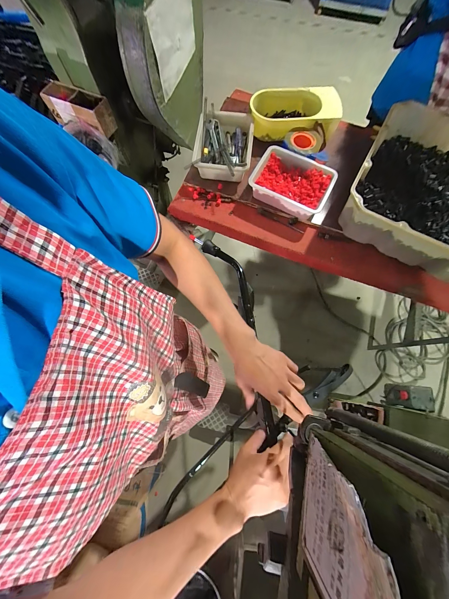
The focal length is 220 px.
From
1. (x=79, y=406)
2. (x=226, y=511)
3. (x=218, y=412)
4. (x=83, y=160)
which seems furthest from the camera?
(x=218, y=412)

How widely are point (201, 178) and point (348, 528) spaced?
0.843 m

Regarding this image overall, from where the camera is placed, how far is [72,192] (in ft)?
0.622

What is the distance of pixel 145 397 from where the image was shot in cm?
23.7

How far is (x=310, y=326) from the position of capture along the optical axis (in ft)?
4.803

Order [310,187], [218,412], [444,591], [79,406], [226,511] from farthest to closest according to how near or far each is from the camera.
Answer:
1. [218,412]
2. [310,187]
3. [226,511]
4. [79,406]
5. [444,591]

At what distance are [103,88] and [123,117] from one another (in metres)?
0.098

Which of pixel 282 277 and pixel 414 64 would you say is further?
pixel 282 277

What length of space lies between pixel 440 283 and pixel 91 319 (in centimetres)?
87.3

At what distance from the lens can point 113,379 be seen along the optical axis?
0.686 feet

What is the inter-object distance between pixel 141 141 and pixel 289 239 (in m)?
0.907

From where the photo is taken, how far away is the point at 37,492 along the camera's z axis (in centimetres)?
15.9

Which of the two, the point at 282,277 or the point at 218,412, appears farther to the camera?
the point at 282,277

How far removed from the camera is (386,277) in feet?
2.212

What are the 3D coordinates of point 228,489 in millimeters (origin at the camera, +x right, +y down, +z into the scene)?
(6, 281, 331)

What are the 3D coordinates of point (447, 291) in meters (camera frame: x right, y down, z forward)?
(0.648, -0.022, 0.652)

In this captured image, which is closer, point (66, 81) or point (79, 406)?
point (79, 406)

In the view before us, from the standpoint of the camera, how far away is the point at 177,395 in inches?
15.18

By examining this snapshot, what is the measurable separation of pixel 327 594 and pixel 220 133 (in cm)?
101.2

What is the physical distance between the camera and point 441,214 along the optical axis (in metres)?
0.675

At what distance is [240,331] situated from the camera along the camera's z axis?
367mm

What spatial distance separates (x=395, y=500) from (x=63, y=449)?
0.655ft

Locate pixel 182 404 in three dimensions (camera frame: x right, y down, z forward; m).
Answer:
(-0.074, 0.185, 0.395)
